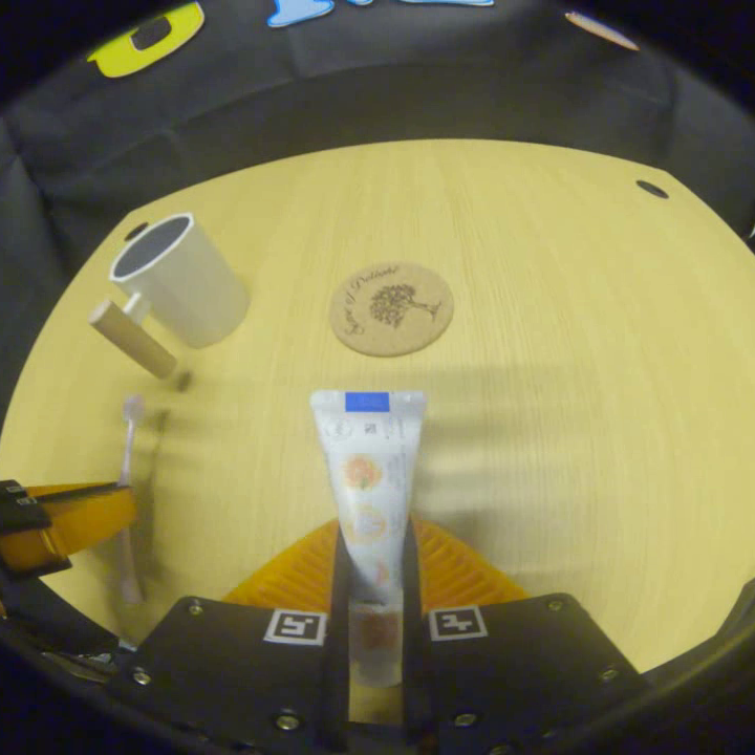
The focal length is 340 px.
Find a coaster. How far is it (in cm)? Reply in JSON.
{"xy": [393, 307], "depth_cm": 24.6}
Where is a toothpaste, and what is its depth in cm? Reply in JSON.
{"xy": [369, 423], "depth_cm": 11.4}
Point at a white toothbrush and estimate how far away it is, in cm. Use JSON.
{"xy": [132, 410], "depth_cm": 19.7}
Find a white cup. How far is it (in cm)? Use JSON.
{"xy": [174, 274], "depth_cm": 18.7}
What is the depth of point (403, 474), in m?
0.113
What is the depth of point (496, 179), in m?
0.320
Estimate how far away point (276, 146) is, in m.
0.460
